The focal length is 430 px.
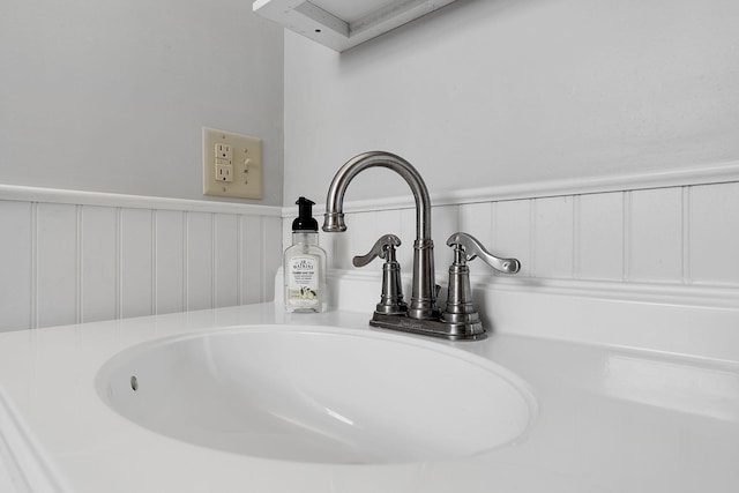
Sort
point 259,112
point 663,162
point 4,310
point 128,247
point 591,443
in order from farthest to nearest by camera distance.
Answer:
point 259,112
point 128,247
point 4,310
point 663,162
point 591,443

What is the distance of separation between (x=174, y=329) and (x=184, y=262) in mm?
226

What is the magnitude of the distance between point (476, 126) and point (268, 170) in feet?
1.68

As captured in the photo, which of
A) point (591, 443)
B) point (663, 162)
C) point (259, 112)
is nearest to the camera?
point (591, 443)

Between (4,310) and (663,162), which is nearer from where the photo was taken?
(663,162)

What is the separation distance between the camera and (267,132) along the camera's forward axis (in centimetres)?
100

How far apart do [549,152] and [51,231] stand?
0.78 meters

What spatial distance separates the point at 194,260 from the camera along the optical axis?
867 millimetres

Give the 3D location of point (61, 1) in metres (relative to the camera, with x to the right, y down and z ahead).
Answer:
(-0.51, -0.41, 0.72)

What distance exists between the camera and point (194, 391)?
0.59 metres

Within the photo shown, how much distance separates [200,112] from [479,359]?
0.74 metres

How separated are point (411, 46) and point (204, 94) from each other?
1.43ft

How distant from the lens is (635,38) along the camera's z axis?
1.79 feet

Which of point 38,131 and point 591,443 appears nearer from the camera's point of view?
point 591,443

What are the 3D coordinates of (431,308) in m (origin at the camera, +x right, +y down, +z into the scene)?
(0.09, 0.09, 0.62)

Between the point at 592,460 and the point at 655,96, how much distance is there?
0.47m

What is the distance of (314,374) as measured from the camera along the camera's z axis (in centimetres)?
63

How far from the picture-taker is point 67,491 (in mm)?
208

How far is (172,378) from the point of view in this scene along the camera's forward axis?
1.90 feet

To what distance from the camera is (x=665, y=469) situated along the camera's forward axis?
236 mm

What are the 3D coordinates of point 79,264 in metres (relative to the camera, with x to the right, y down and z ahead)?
(-0.49, 0.03, 0.73)

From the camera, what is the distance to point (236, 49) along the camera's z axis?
3.11ft

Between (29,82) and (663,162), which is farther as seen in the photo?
(29,82)
